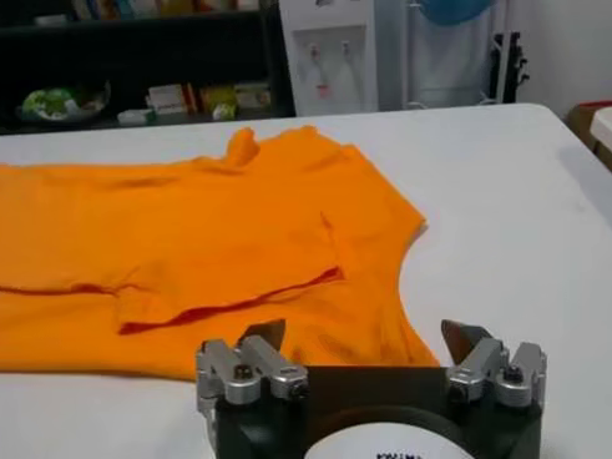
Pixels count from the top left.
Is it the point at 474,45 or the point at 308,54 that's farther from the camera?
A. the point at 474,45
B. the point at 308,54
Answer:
A
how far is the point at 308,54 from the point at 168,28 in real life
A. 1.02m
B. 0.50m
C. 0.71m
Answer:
C
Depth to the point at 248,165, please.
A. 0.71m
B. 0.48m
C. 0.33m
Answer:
B
